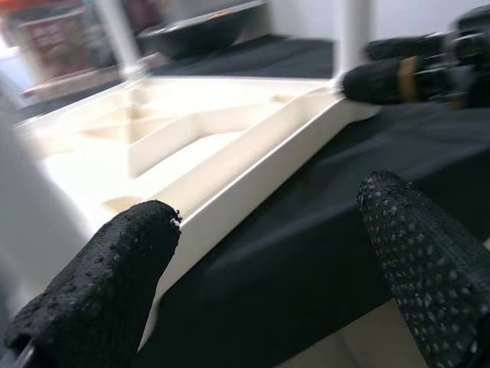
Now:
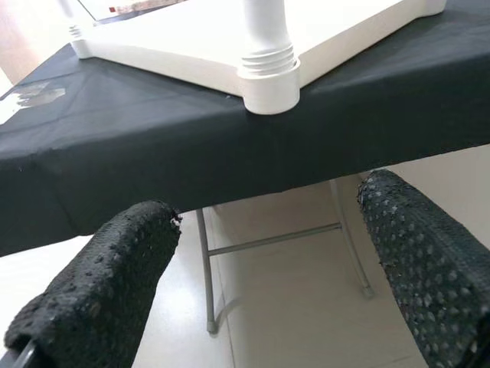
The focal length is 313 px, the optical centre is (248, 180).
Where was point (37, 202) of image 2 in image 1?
out of view
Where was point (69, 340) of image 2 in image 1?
on the gripper
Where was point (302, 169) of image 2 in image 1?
[250, 338]
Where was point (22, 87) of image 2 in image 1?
out of view
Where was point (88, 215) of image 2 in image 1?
out of view
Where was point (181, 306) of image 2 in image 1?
out of view
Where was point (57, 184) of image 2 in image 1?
out of view
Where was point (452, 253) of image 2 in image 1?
on the gripper
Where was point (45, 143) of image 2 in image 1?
out of view
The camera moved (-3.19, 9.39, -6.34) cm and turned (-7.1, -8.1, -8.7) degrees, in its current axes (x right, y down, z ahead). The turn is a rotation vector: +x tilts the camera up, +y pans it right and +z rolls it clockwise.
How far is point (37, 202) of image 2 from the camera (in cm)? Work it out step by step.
In image 1: out of view, so can't triangulate
Depth by eye ≈ 27.9 cm
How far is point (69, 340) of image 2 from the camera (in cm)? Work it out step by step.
In image 1: it moves with the camera, so can't triangulate
Depth by eye ≈ 5.4 cm
